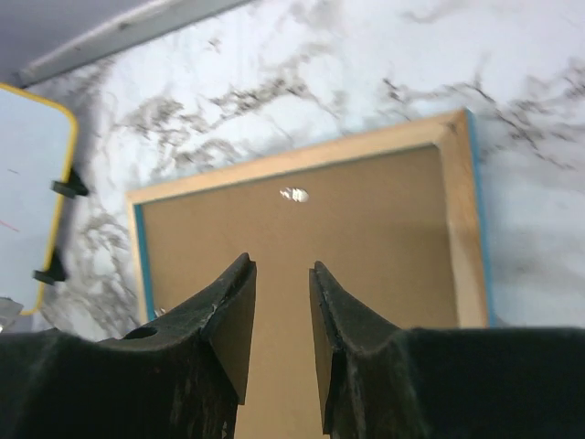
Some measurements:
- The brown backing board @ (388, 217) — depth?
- 8.9 inches
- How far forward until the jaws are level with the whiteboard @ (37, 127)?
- 10.8 inches
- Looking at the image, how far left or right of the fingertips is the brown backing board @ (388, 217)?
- right 2.6 inches
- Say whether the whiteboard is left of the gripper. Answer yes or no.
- yes
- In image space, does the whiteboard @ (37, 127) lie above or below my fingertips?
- above
